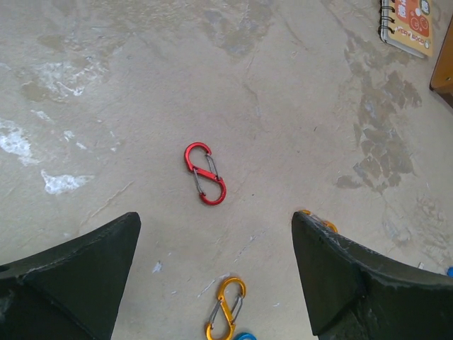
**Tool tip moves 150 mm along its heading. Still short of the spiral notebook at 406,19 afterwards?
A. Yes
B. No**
A

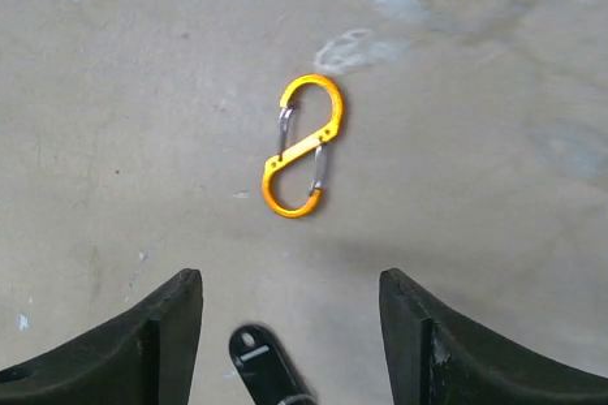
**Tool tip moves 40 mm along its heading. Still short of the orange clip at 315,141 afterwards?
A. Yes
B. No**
A

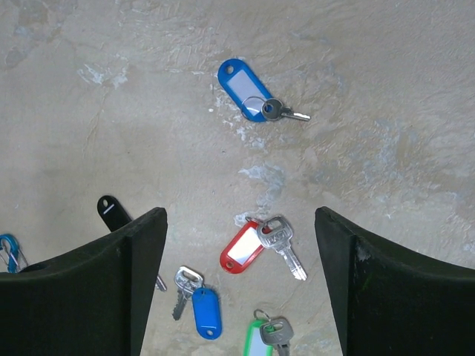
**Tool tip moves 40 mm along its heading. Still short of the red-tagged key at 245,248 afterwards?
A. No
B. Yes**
A

